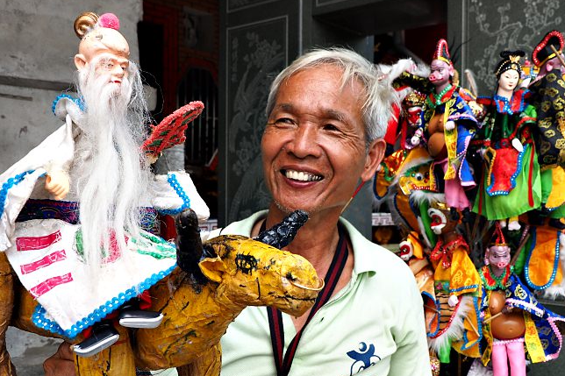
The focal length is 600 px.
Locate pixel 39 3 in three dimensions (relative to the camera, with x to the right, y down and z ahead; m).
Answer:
(-1.10, -0.83, 2.82)

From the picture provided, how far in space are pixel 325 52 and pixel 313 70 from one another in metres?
0.08

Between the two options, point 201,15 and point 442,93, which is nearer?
point 442,93

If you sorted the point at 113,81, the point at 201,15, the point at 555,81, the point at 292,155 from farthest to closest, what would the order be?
the point at 201,15
the point at 555,81
the point at 292,155
the point at 113,81

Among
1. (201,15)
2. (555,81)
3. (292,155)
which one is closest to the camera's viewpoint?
(292,155)

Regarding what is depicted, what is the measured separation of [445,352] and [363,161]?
4.39 feet

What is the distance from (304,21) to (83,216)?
3948 mm

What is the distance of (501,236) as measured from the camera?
2.64 m

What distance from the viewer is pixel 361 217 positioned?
4.71 m

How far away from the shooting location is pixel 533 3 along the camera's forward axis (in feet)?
11.3

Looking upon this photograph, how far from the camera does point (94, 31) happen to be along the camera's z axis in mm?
972

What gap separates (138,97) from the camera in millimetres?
1024

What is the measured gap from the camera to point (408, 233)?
111 inches

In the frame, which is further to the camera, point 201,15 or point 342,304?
point 201,15

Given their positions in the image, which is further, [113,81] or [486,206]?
[486,206]

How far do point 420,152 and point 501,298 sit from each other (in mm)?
733

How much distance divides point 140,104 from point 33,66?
2.01 meters

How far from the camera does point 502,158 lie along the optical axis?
2.45 m

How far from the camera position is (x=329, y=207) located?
5.05 ft

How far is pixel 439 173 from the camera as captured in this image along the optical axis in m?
2.59

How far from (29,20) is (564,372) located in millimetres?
3151

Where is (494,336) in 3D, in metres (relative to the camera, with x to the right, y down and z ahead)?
(0.94, 0.66, 2.62)

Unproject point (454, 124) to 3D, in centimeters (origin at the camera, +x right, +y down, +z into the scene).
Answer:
(70, -26, 245)
